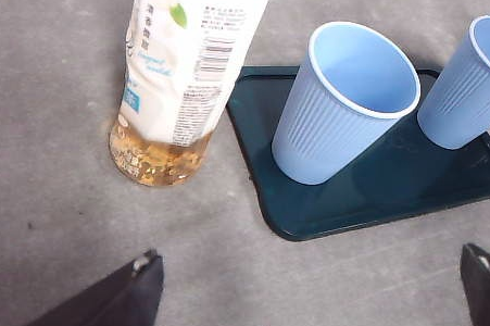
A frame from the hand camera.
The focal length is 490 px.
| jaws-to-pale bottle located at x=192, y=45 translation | left by 6.1 cm / up by 3.1 cm / forward by 14.1 cm |
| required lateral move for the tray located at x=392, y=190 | right |
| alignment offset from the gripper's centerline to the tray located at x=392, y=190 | right by 6.9 cm / down by 12.2 cm |
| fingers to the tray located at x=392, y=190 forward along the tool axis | 29.0 cm |
